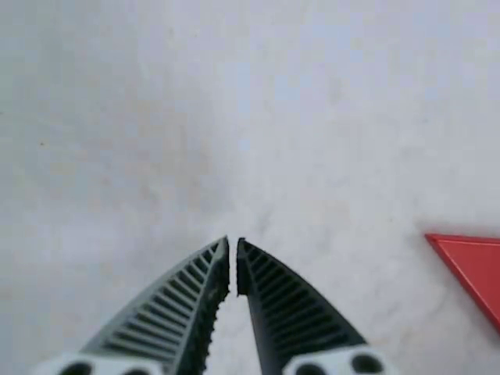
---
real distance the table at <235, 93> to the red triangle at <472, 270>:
123 mm
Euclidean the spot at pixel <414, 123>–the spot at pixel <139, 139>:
110 mm
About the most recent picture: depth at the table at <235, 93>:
139 mm
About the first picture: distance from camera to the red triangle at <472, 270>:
149 mm
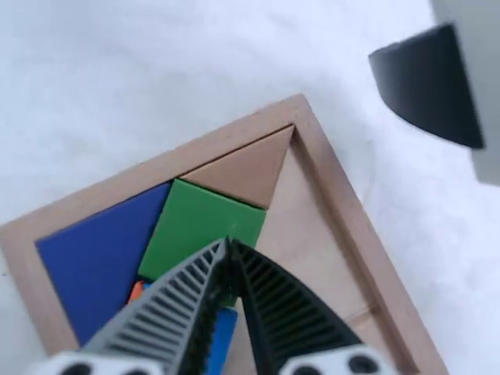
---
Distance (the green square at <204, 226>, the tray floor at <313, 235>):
44 mm
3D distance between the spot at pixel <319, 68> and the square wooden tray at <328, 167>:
47 mm
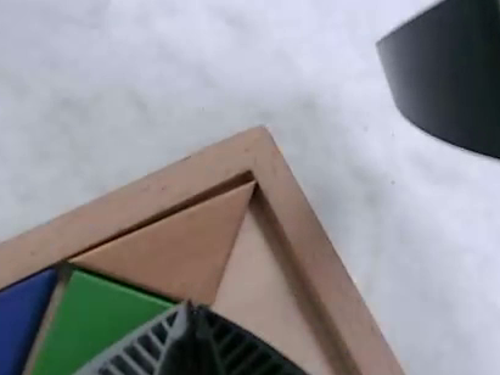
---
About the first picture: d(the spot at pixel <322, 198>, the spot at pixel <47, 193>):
110 mm
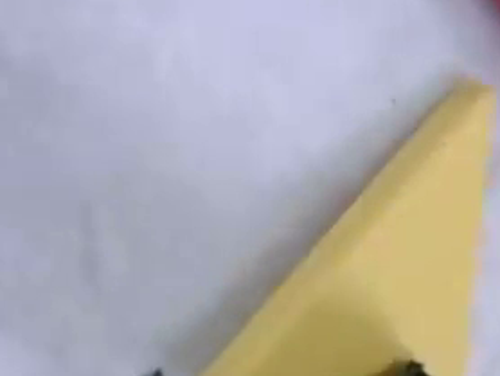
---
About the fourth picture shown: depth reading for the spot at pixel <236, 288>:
124 mm
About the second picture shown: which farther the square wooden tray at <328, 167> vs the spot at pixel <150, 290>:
the square wooden tray at <328, 167>
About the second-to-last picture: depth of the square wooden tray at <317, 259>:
138 mm
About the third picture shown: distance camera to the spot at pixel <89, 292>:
122 mm
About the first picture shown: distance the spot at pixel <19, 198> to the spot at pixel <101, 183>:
33 mm
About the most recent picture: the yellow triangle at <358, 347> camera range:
118 mm
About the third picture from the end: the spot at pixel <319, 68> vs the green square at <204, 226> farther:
the spot at pixel <319, 68>
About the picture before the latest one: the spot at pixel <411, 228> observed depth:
152 mm
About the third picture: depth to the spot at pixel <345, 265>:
139 mm
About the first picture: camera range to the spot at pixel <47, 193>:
141 mm
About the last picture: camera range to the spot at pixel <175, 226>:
122 mm
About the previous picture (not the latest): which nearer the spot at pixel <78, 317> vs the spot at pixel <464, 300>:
the spot at pixel <78, 317>
